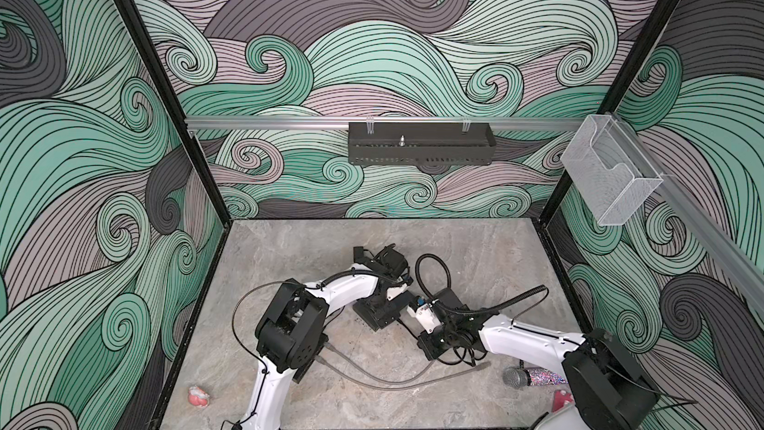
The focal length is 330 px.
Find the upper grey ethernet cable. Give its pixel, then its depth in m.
(359, 367), 0.886 m
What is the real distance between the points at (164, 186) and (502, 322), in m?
0.921
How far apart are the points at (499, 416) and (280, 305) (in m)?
0.611
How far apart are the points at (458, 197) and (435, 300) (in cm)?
62.2
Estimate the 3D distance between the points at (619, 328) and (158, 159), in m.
1.337
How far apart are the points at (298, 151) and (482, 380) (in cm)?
86.0
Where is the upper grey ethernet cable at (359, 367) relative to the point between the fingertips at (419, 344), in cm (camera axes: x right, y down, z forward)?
-15.9, 5.6, -1.3
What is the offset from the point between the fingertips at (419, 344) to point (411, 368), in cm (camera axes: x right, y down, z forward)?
-2.2, 6.1, -1.4
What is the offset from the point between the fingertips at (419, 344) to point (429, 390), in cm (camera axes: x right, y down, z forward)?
2.0, 10.2, -4.9
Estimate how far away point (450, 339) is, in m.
0.742
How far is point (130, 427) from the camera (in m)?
0.775
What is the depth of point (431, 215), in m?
1.279
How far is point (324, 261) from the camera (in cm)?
112.7
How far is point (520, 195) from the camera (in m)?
1.233
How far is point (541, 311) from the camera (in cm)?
100.5
